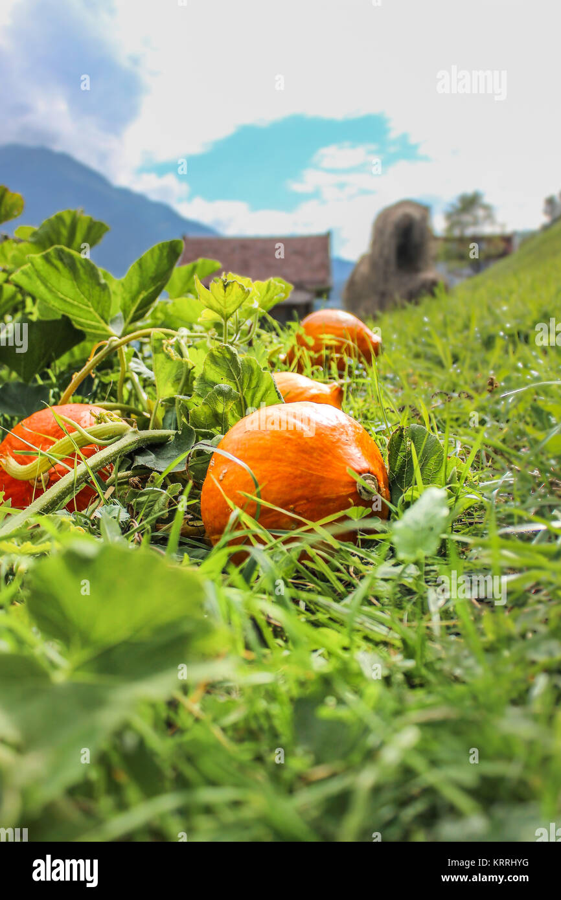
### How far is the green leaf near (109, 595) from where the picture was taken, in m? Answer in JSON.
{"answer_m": 0.455}

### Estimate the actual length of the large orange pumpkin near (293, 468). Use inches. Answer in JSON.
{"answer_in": 7.2}

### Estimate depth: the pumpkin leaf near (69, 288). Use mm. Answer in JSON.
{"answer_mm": 1058}

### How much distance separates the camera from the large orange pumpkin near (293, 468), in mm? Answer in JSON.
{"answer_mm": 718}

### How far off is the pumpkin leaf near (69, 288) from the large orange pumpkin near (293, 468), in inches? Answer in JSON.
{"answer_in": 21.1}

